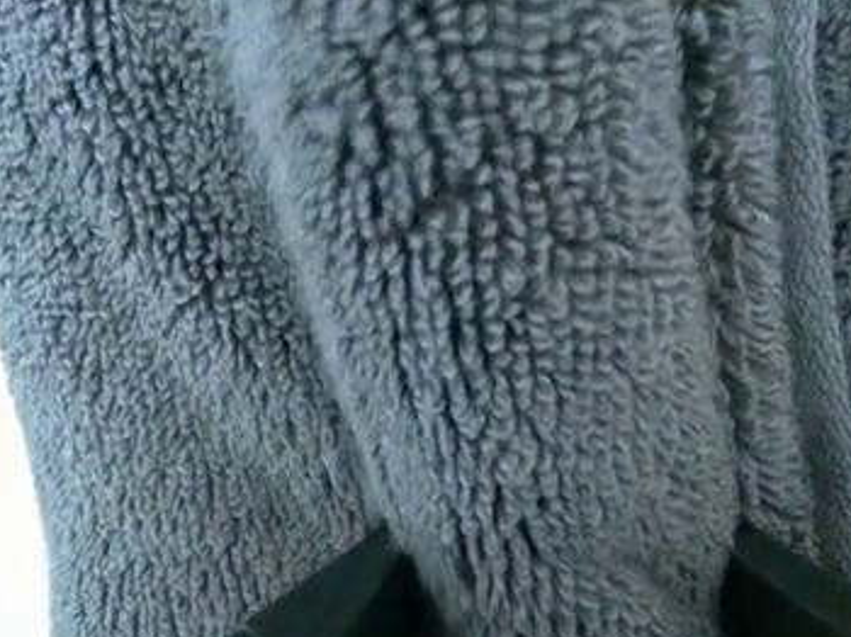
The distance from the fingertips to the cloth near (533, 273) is 45 mm.
